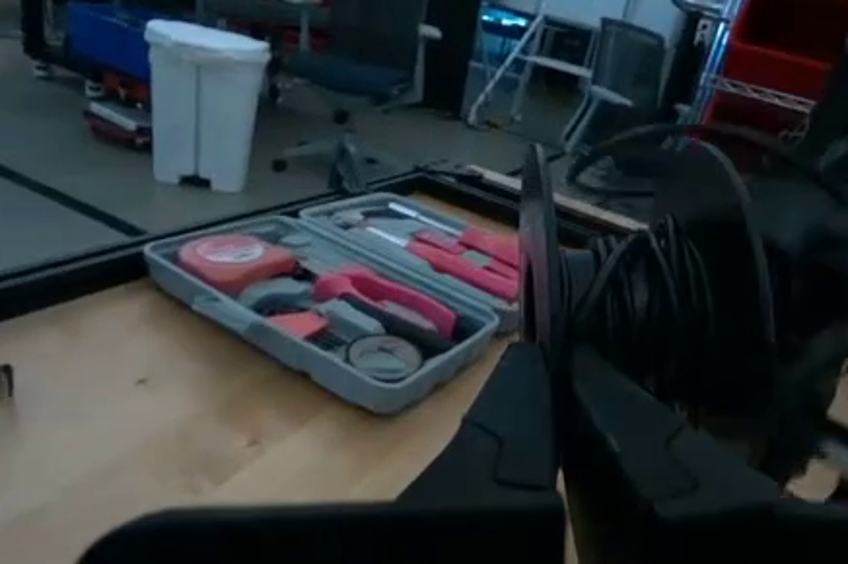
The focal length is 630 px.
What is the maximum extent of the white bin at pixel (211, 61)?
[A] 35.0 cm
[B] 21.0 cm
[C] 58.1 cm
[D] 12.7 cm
[C]
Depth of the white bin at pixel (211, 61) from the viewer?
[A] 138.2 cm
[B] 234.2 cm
[B]
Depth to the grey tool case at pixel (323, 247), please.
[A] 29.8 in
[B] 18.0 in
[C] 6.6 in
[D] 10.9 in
[B]
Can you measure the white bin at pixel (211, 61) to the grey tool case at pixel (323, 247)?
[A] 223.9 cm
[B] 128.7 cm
[A]
